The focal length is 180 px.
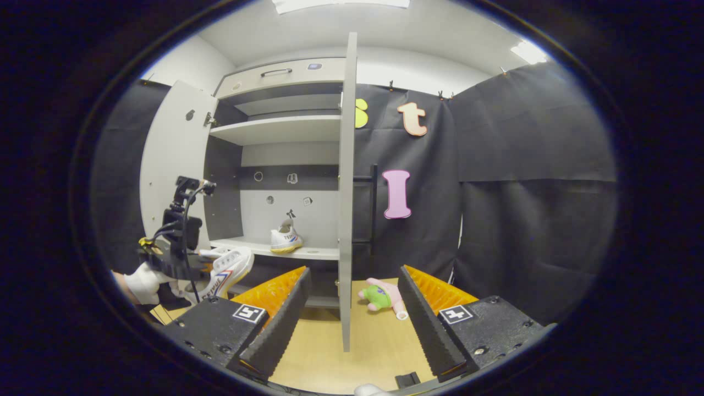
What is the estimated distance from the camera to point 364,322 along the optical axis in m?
0.508

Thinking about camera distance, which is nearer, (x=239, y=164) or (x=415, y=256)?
(x=239, y=164)

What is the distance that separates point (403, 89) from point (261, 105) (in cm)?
91.0

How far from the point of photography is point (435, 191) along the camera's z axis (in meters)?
0.983

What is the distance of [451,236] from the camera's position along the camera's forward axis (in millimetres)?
1012

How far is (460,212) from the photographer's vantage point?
0.993 metres

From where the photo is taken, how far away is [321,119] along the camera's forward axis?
44.6cm

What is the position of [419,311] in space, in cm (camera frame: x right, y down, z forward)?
(4.1, 7.8, 8.3)

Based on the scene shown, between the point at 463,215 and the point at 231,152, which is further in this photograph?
the point at 463,215

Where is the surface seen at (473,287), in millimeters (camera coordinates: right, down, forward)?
(793, 640, 818)

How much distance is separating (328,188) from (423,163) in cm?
60.4

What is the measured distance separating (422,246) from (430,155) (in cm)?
64.3

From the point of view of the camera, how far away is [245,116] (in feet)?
2.017

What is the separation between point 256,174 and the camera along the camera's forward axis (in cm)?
71.3

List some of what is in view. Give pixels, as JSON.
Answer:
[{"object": "held shoe", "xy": [228, 269]}, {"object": "wooden floor", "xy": [330, 352]}]

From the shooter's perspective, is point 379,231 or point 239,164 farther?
point 379,231

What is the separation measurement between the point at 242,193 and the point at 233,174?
12.2cm

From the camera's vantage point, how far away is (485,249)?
77.8cm
